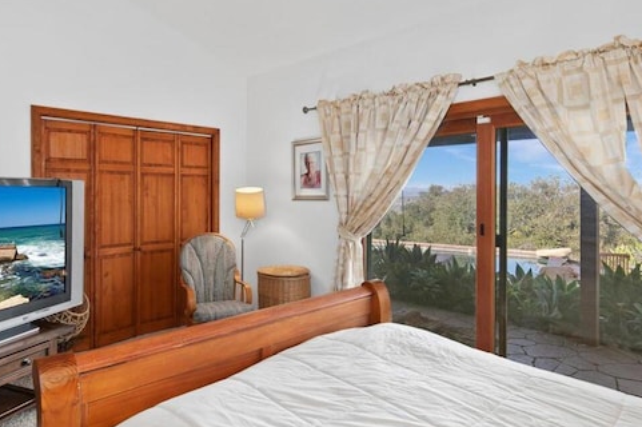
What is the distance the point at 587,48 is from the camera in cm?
248

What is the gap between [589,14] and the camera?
2484 mm

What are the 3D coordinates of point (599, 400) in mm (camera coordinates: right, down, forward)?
(892, 600, 1448)

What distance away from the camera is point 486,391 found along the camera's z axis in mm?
1485

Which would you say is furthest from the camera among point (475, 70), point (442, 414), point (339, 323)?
point (475, 70)

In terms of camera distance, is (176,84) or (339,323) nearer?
(339,323)

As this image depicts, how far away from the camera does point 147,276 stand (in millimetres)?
3938

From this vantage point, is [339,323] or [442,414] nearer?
[442,414]

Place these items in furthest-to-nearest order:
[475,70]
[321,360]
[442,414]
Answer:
[475,70], [321,360], [442,414]

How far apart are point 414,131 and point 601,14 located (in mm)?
1239

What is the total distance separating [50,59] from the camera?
3.14 metres

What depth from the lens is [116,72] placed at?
3.55 m

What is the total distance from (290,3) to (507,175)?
6.62 ft

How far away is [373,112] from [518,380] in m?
2.31

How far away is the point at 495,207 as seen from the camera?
9.73 ft

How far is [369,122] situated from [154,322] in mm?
2685

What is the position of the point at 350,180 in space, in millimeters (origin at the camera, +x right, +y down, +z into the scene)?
(234, -270, 3527)

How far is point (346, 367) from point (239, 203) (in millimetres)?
2703

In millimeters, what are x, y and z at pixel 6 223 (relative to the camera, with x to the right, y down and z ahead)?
(-1847, 57, 2440)

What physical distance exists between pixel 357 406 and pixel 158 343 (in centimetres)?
70

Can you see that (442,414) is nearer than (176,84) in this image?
Yes

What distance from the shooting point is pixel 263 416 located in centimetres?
126

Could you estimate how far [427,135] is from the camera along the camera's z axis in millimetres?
3108
